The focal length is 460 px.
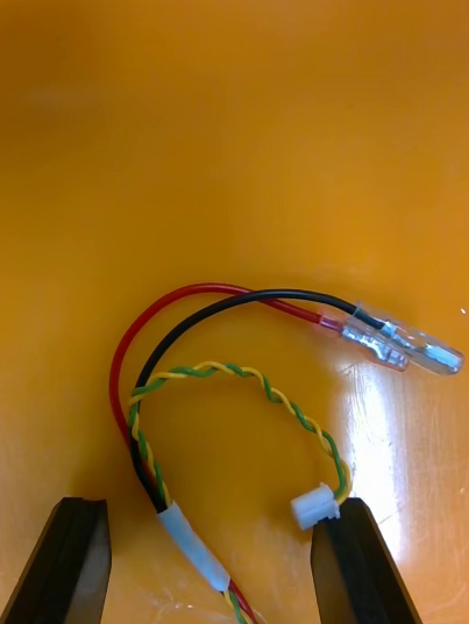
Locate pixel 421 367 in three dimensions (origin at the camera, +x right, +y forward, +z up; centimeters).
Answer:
(4.1, 10.4, -1.2)

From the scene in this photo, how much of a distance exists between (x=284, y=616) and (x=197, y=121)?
0.383ft

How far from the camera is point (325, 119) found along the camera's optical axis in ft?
0.299

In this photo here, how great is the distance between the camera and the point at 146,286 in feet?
0.311

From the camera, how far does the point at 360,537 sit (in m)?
0.093

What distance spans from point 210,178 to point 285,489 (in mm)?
72

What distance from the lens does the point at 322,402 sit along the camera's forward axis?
104mm

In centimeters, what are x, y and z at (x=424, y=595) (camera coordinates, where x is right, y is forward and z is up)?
(4.7, 11.8, -7.0)

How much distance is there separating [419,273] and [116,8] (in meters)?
0.081

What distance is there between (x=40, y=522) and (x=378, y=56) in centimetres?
12.3

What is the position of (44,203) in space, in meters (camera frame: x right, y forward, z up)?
(-0.038, 0.089, 0.022)

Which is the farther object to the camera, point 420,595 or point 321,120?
point 420,595

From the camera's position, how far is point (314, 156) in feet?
0.304

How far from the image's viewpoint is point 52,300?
93mm

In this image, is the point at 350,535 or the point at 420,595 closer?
the point at 350,535

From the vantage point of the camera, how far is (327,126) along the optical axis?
3.60 inches

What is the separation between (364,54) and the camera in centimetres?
8.9

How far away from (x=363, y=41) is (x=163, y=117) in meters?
0.042

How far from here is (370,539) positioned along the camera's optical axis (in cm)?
9.3

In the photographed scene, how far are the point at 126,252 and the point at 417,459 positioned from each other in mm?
81
